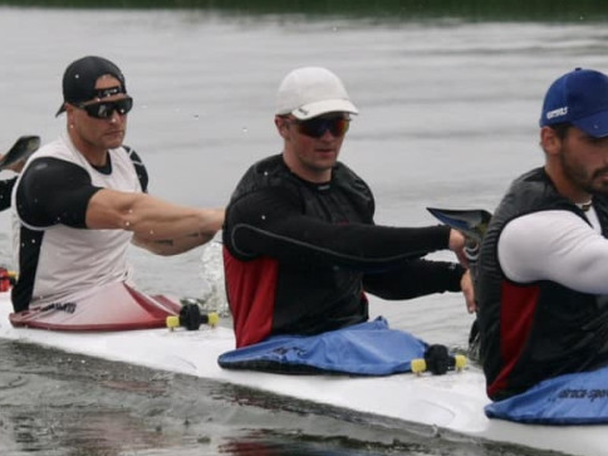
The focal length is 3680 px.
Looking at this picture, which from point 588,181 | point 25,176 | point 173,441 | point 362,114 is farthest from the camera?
point 362,114

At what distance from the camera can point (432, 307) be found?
2619cm

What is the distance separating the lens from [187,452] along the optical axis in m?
16.9

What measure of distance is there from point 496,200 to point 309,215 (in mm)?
18856

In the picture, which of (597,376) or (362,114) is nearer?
(597,376)

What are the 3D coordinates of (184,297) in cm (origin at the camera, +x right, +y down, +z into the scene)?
(-90, 52, 2767)

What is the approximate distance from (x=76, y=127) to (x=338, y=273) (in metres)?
3.07

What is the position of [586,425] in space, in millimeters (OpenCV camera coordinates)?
(1166, 816, 15186)

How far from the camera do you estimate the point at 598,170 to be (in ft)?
47.9

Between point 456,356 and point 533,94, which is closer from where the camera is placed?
point 456,356

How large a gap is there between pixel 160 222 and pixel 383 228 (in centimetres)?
315

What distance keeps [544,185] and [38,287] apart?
7.16 metres

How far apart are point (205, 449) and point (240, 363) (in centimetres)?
138

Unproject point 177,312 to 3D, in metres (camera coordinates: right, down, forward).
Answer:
(-0.73, 0.48, 21.16)

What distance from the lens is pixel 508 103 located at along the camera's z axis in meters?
52.4

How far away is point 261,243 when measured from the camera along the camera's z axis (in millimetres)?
17316

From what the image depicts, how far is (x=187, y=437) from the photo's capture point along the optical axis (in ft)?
57.5

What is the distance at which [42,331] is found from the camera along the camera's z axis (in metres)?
21.3

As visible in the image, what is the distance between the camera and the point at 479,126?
1904 inches

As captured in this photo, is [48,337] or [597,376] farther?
[48,337]

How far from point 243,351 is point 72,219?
2.25 metres

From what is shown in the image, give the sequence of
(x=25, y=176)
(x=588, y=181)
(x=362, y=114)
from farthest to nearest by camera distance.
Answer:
(x=362, y=114), (x=25, y=176), (x=588, y=181)

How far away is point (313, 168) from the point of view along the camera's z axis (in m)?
17.5
